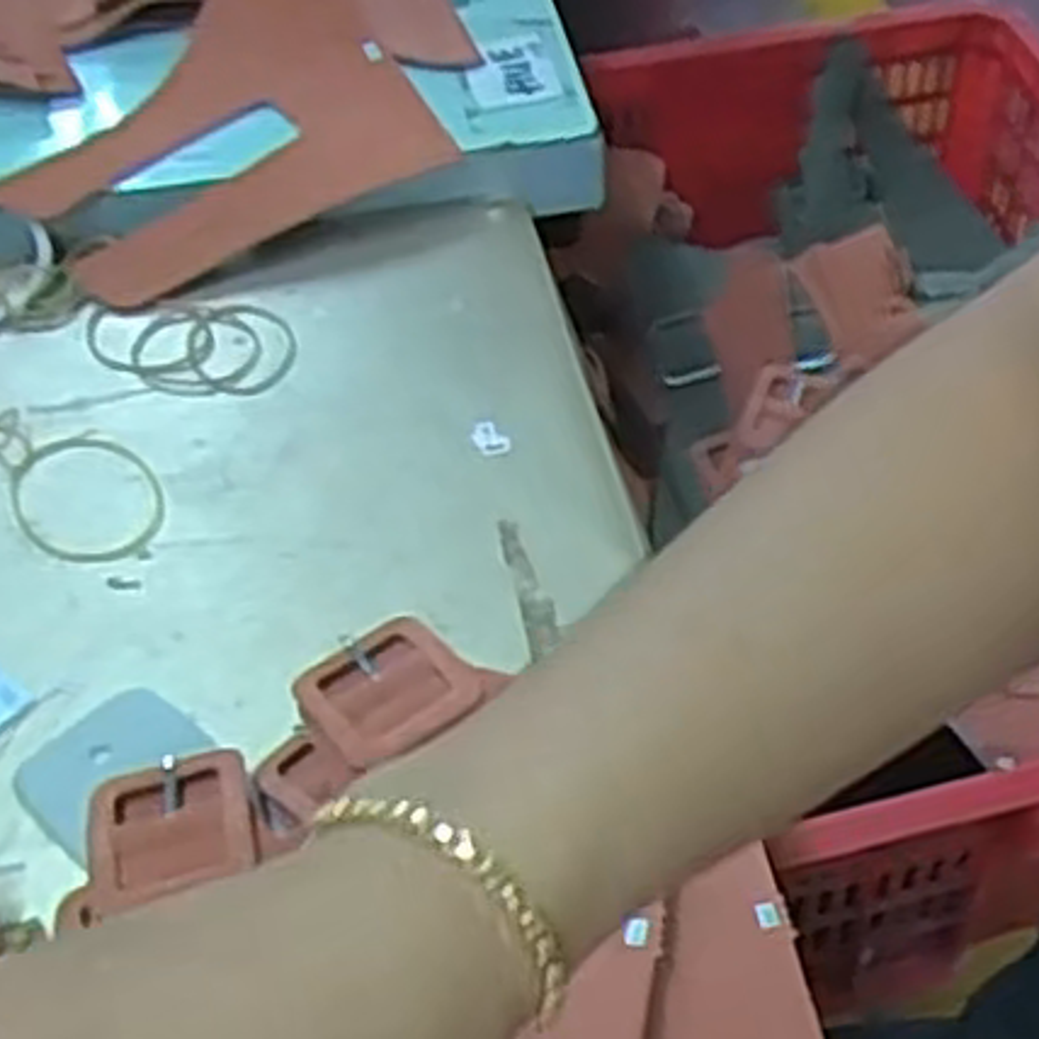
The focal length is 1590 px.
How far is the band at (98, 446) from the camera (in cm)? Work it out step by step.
Opposite edges: (8, 498), (167, 498)
Physical size ≈ 5.6 cm
Apparent size = 167 - 8 = 159 px
Depth = focal length * physical size / apparent size = 1590 * 5.6 / 159 = 56.0 cm
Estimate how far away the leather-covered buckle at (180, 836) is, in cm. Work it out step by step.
Opposite edges: (237, 752), (80, 922)
Physical size ≈ 6.7 cm
Apparent size = sqrt((237 - 80)^2 + (922 - 752)^2) = 231 px
Depth = focal length * physical size / apparent size = 1590 * 6.7 / 231 = 46.1 cm
